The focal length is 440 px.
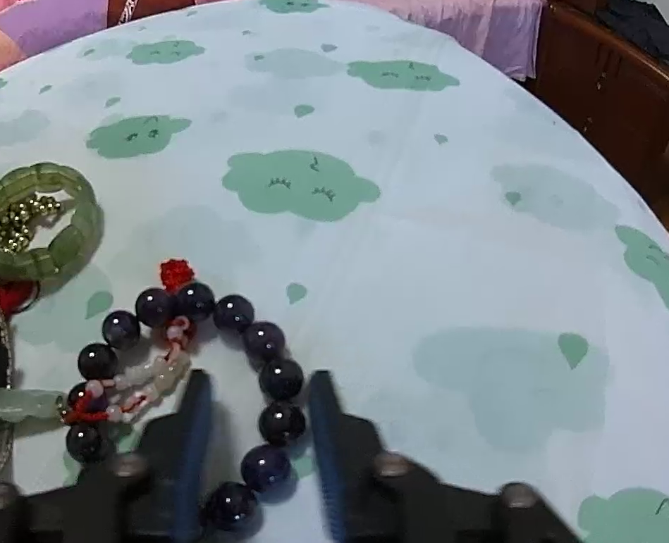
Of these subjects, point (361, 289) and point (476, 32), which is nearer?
point (361, 289)

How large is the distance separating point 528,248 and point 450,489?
11.3 cm

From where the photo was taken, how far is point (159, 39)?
30.4cm

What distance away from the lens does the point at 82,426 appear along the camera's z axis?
0.351ft

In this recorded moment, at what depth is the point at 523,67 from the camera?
1140 mm

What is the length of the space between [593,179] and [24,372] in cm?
26.9

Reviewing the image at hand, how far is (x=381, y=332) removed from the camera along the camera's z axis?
0.459ft

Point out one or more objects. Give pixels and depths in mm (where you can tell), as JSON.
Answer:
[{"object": "pale green pendant", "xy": [14, 405], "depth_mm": 107}, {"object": "dark bead bracelet", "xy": [281, 379]}]

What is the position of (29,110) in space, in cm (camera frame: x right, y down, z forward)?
(-22.1, -12.4, 24.7)

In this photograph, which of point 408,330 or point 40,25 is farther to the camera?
point 40,25

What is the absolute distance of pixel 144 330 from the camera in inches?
5.41

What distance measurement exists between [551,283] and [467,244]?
0.121ft

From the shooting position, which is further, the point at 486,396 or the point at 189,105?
the point at 189,105

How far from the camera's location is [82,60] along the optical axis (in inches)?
11.49

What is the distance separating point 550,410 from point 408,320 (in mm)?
56

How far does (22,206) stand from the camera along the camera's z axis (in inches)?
6.52

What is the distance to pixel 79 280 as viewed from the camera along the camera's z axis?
15.3 centimetres

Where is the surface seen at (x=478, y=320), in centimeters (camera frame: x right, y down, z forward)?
(4.9, 1.6, 14.1)
